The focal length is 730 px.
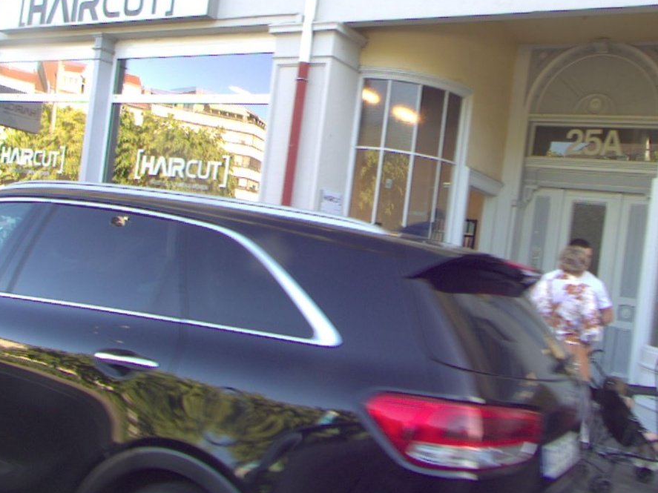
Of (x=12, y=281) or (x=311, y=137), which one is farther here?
(x=311, y=137)

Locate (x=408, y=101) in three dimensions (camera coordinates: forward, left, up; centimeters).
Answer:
(797, -87, 151)

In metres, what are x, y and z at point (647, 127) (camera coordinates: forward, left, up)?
(8.66, -3.82, 1.36)

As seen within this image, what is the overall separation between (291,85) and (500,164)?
2919 mm

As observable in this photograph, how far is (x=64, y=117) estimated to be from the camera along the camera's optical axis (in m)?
13.0

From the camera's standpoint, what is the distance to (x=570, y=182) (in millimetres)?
9163

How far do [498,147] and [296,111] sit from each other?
281cm

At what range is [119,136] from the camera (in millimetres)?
9830

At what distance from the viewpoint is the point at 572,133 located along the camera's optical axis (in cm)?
917

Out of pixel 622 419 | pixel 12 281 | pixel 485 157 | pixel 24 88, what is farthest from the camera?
pixel 24 88

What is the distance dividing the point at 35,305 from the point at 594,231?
768cm

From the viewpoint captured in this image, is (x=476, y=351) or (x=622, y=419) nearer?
(x=476, y=351)

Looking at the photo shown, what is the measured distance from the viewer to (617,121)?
28.6 ft

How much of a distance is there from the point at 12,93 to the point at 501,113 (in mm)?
7830

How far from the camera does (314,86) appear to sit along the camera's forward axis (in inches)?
304

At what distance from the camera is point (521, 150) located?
9.23 metres

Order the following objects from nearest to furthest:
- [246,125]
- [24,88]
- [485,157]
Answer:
[485,157] → [24,88] → [246,125]

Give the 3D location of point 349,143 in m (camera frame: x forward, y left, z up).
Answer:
(7.98, -0.22, 1.08)

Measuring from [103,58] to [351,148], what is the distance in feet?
12.2

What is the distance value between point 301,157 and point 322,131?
37 centimetres

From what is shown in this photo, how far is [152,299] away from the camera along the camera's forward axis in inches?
105

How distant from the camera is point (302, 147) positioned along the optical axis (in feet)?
25.5

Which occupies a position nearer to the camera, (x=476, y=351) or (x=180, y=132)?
(x=476, y=351)
